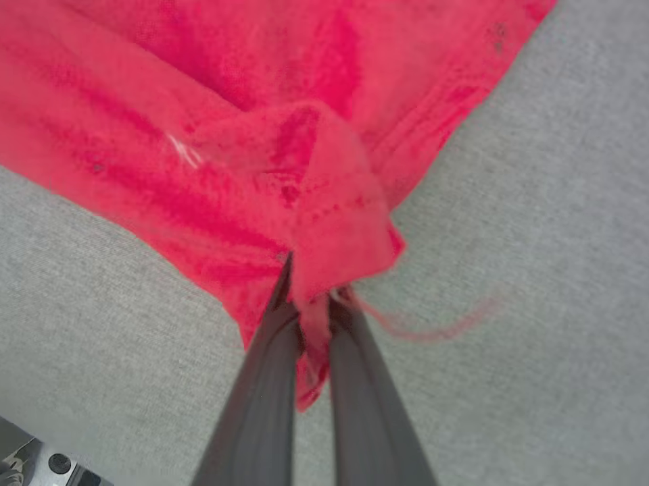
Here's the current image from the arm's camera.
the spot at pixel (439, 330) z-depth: 0.143 metres
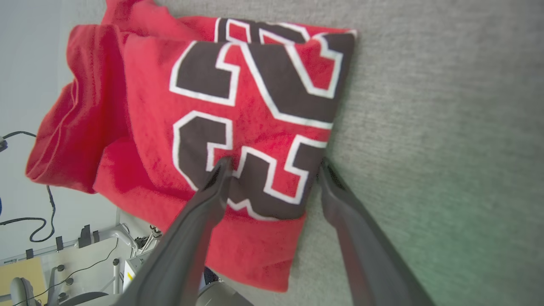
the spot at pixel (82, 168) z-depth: 0.169 metres
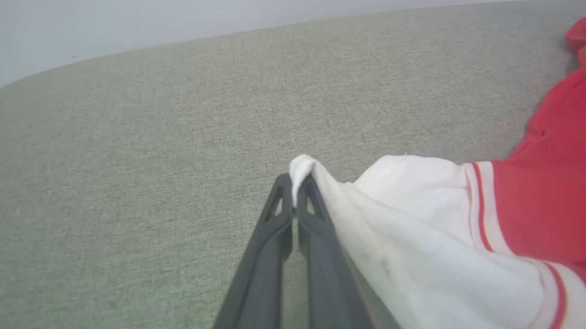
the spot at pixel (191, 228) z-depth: 0.155 metres
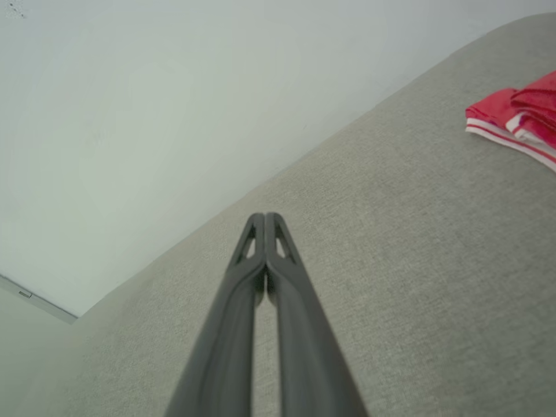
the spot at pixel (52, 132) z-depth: 0.613 metres
